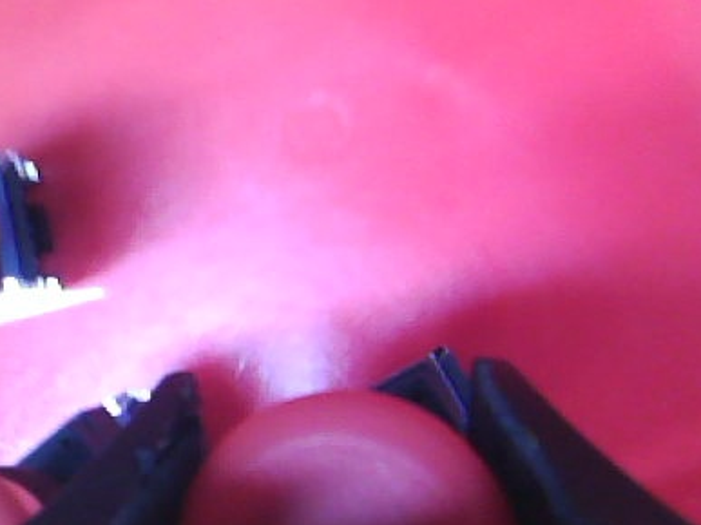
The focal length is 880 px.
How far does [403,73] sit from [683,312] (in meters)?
0.070

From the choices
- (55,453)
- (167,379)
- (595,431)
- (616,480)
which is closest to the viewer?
(616,480)

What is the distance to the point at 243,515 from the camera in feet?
0.301

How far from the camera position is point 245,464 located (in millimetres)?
93

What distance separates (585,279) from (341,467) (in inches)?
3.66

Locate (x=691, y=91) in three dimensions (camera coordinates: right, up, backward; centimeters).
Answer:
(6.5, 3.3, -17.0)

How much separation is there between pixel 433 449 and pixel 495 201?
0.089 metres

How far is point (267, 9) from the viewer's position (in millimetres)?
180

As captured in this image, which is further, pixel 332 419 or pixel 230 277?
pixel 230 277

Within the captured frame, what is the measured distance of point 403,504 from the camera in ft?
0.298

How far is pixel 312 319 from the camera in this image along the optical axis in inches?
6.92

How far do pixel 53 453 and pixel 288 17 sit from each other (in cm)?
9.5

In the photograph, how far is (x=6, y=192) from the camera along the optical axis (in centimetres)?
16.3

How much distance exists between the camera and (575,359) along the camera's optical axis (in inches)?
6.71

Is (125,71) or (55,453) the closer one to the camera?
(55,453)

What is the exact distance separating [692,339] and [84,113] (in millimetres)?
128

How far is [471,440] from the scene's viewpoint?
0.365 feet

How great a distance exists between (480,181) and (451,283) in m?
0.021

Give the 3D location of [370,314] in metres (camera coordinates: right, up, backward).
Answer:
(0.004, -0.010, -0.175)

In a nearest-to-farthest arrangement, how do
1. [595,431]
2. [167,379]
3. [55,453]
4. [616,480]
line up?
[616,480]
[167,379]
[55,453]
[595,431]

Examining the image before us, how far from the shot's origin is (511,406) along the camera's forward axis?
101mm

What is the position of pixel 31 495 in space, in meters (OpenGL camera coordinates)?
(-0.041, -0.030, -0.118)
